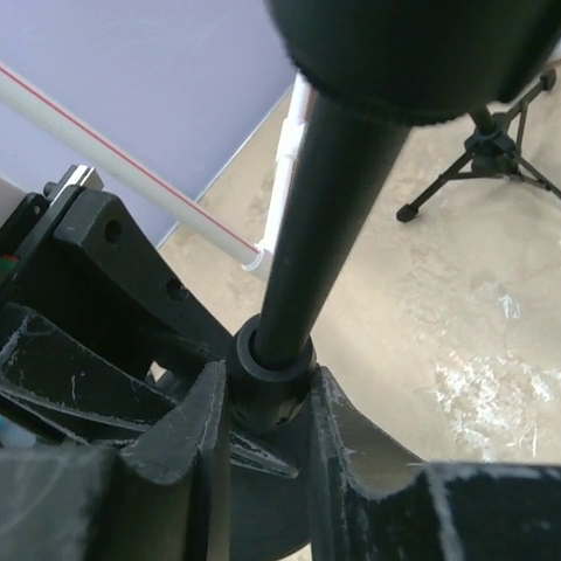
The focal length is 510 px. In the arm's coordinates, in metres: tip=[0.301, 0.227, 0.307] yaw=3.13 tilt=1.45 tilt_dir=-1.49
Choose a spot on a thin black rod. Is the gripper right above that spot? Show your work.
Thin black rod: at (351, 146)
Going straight down, the gripper lands at: (536, 520)
Error right in the image ≈ 0.067 m, after correcting for the viewing angle (in raw pixels, the point is left of the landing spot)
Error up in the image ≈ -0.016 m, after correcting for the viewing angle (in raw pixels, the point is above the landing spot)
Image right, in the arm's axes = (cos(yaw), sin(yaw)) = (cos(3.13), sin(3.13)) = (-1.000, 0.012)
Image up, in the arm's axes = (-sin(yaw), cos(yaw)) = (-0.012, -1.000)
Move = error right × image right + error up × image up = 0.067 × (-1.000, 0.012) + (-0.016) × (-0.012, -1.000) = (-0.067, 0.017) m
New position = tip + move = (0.301, 0.227) + (-0.067, 0.017) = (0.234, 0.244) m
Length of the move = √((-0.067)² + 0.017²) = 0.069 m
Lined up (within 0.02 m)? 0.069 ≥ 0.02, so no
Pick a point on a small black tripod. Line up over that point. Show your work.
Small black tripod: at (491, 157)
Going straight down, the gripper lands at: (536, 520)
Error right in the image ≈ 0.054 m, after correcting for the viewing angle (in raw pixels, the point is left of the landing spot)
Error up in the image ≈ 0.261 m
Image right, in the arm's axes = (cos(yaw), sin(yaw)) = (cos(3.13), sin(3.13)) = (-1.000, 0.012)
Image up, in the arm's axes = (-sin(yaw), cos(yaw)) = (-0.012, -1.000)
Move = error right × image right + error up × image up = 0.054 × (-1.000, 0.012) + 0.261 × (-0.012, -1.000) = (-0.057, -0.260) m
New position = tip + move = (0.301, 0.227) + (-0.057, -0.260) = (0.244, -0.033) m
Length of the move = √((-0.057)² + (-0.260)²) = 0.266 m
Lined up before the move (within 0.02 m)? 0.266 ≥ 0.02, so no
